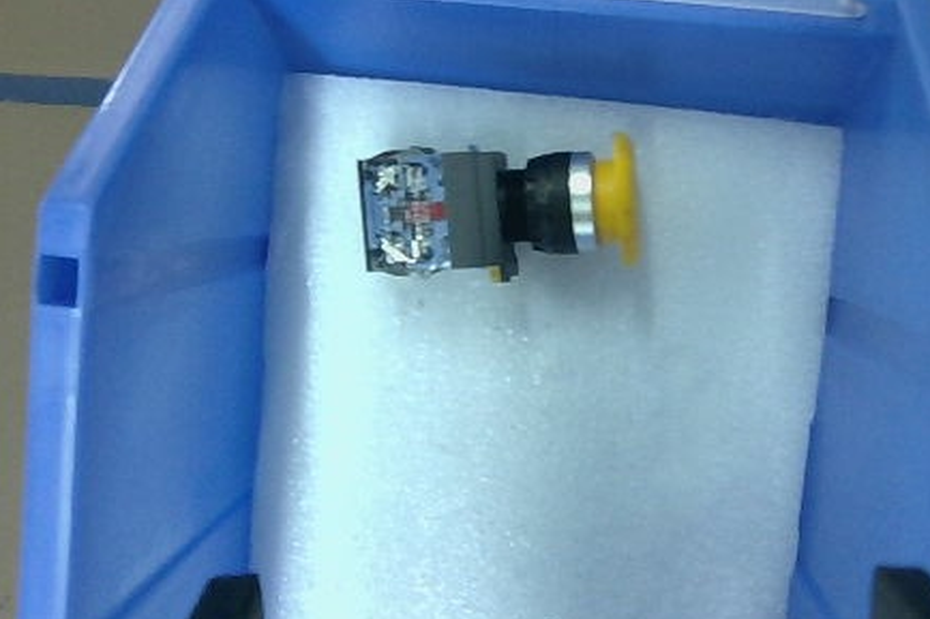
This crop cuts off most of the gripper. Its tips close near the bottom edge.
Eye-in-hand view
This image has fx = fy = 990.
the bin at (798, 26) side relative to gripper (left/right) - Right.
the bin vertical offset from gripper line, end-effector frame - 10.2 cm up.
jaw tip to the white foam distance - 14.7 cm.
